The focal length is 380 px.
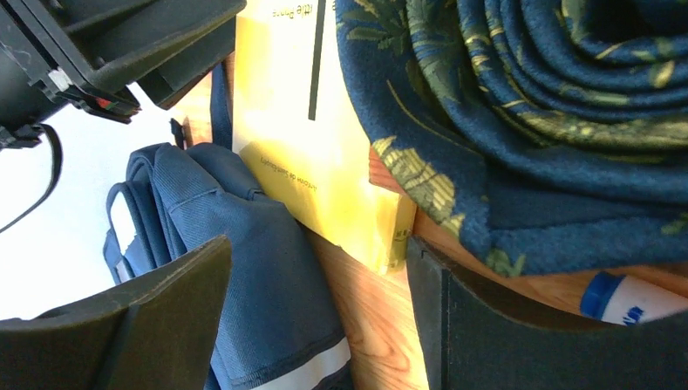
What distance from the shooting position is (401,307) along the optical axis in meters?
0.16

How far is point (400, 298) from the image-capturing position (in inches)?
6.25

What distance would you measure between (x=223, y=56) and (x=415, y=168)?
0.21 metres

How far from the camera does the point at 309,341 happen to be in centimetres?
16.1

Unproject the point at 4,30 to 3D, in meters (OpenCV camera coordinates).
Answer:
(-0.146, -0.071, 0.157)

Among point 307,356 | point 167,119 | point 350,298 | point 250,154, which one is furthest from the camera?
point 167,119

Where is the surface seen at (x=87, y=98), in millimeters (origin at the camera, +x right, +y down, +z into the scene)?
(-122, -46, 173)

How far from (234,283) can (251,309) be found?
1.3cm

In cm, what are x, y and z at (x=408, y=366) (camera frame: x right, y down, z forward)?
(2.7, 7.3, 15.9)

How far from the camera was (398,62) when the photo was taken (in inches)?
3.02

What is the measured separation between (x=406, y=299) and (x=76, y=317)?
4.69 inches

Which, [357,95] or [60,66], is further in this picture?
[60,66]

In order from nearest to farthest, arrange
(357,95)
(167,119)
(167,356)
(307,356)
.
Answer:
(357,95) < (167,356) < (307,356) < (167,119)

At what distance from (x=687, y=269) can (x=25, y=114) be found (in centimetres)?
26.4

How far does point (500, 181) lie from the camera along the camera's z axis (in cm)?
6.2

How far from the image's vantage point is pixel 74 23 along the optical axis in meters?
0.16

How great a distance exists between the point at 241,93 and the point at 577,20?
0.18 m

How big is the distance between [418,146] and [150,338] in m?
0.07

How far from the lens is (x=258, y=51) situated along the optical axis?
195 millimetres

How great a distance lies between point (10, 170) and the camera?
0.36 metres

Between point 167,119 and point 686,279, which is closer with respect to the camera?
point 686,279

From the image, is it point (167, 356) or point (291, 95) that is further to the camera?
point (291, 95)

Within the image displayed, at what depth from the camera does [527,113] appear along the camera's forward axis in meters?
0.07
